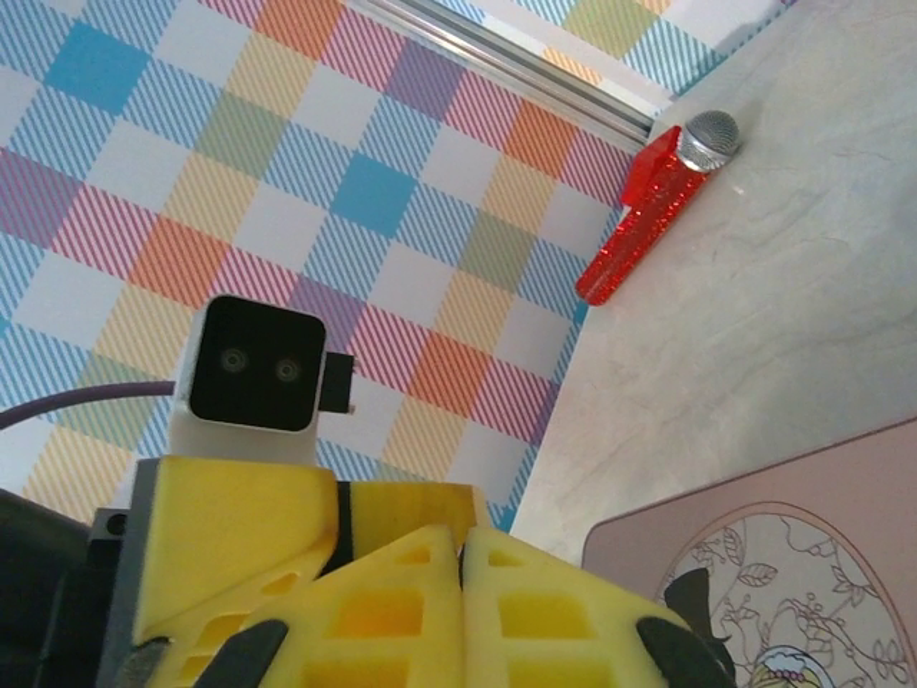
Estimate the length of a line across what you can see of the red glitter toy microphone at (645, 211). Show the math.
Real size ≈ 22.7 cm
Endpoints: (577, 290), (730, 115)
Apparent size = √((730 − 577)² + (290 − 115)²) = 232 px
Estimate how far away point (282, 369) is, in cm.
18.8
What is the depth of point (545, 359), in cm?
74.6
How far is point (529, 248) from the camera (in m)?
0.756
